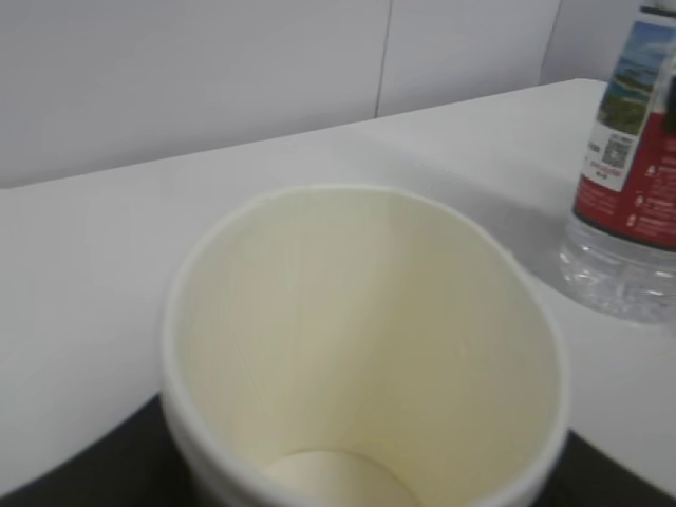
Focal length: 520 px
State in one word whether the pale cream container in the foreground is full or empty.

Empty

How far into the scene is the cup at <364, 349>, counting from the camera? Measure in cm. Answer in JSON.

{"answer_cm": 13.5}

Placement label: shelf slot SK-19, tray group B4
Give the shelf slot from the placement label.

SK-19

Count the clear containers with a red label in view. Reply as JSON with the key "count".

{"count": 1}

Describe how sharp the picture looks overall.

Soft and slightly blurry

